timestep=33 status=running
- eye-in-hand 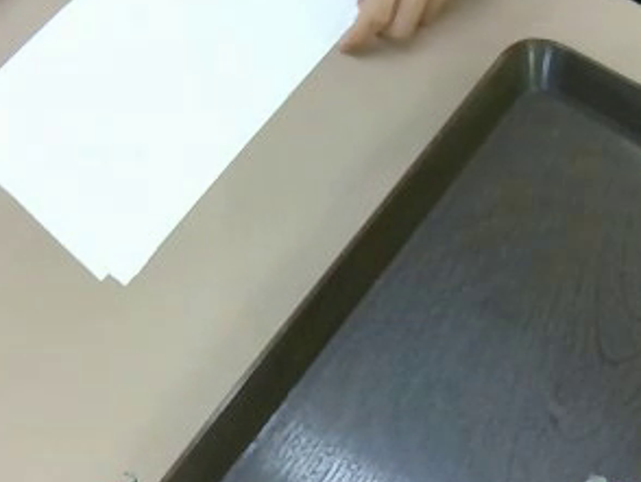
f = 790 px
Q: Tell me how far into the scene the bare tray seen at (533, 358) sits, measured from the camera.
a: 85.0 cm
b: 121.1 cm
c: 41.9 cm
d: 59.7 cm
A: c
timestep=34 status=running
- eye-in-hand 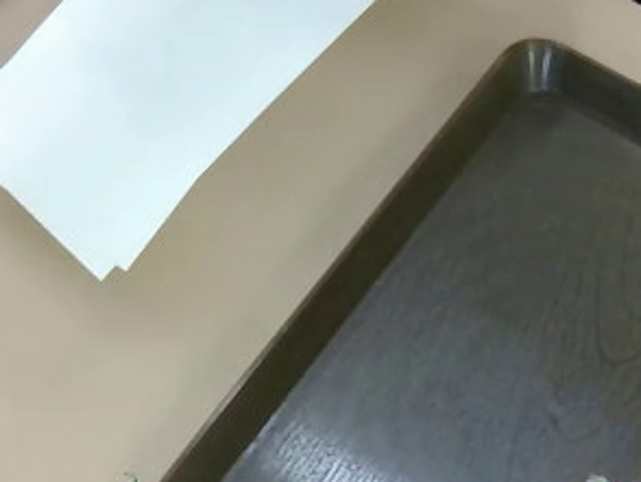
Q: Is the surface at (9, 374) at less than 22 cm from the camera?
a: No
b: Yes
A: a
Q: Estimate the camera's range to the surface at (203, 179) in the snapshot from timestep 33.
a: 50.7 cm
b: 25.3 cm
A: a
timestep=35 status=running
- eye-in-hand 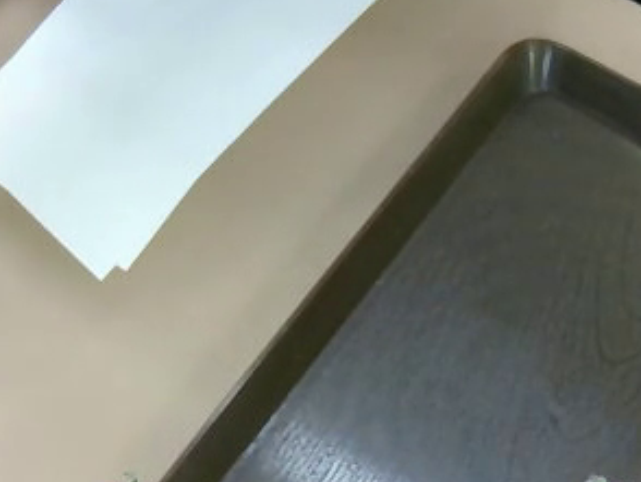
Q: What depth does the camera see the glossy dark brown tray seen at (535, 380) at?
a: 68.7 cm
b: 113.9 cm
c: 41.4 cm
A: c
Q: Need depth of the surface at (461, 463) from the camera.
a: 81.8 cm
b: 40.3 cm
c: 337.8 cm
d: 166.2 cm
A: b
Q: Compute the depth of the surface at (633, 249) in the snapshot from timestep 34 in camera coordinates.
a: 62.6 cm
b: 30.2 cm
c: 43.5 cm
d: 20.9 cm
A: c
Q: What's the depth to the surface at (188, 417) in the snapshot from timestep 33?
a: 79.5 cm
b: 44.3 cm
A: b
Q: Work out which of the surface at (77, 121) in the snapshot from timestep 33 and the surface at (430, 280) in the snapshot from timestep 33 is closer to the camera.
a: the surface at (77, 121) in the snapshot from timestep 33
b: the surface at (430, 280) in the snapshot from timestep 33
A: b
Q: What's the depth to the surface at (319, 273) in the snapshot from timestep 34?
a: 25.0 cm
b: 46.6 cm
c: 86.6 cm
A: b
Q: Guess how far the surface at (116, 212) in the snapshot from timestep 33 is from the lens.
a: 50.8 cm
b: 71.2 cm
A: a
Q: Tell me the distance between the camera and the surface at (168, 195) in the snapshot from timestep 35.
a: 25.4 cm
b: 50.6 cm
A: b
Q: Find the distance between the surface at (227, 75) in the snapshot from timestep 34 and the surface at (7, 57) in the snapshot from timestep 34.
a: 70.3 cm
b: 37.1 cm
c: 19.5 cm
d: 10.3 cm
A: c
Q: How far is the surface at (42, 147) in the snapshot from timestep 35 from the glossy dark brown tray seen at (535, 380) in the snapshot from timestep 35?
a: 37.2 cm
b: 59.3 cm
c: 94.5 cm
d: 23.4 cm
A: a
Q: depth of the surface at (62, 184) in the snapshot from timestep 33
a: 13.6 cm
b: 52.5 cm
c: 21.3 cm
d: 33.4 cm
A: b
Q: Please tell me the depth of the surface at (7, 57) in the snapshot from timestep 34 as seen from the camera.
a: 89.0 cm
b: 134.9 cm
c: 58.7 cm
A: c
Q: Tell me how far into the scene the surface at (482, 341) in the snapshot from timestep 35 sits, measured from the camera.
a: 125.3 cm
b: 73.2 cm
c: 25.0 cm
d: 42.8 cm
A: d
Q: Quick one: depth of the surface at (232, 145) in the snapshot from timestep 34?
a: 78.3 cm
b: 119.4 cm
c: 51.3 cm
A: c
